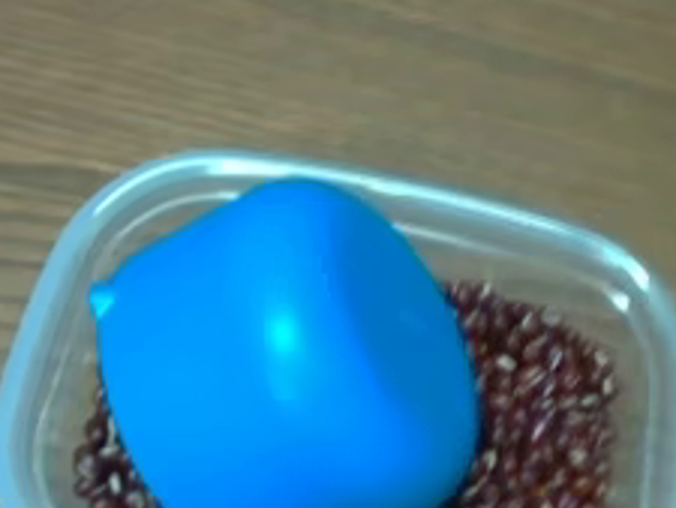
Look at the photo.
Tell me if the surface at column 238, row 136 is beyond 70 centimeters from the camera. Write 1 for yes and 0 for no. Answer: 0
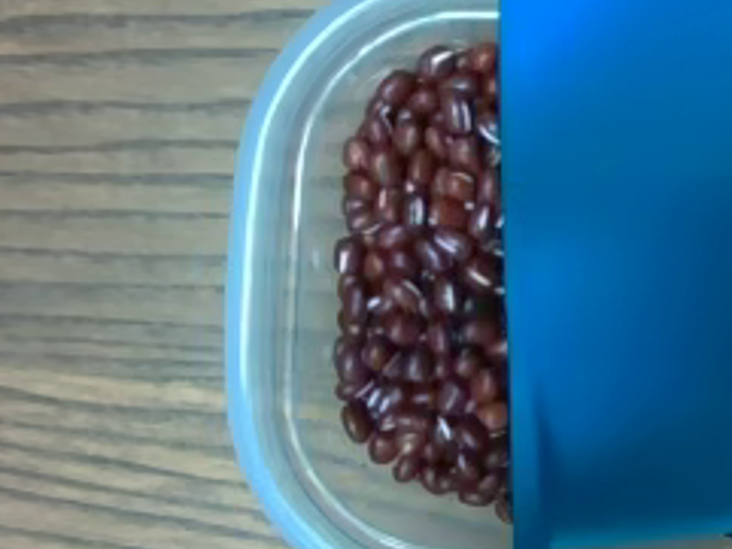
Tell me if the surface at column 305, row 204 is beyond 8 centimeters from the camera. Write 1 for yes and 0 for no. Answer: 1
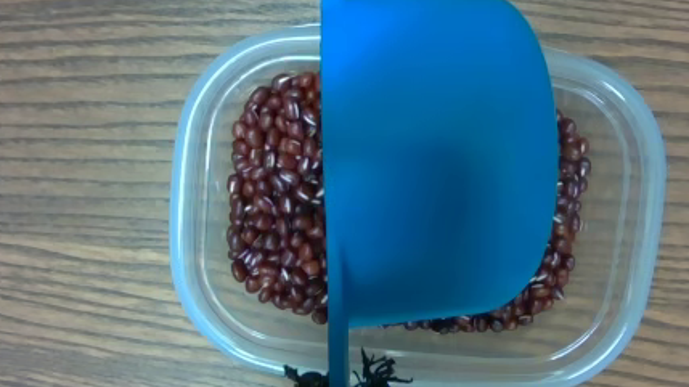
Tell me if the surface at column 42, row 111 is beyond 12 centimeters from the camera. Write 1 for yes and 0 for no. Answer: 1
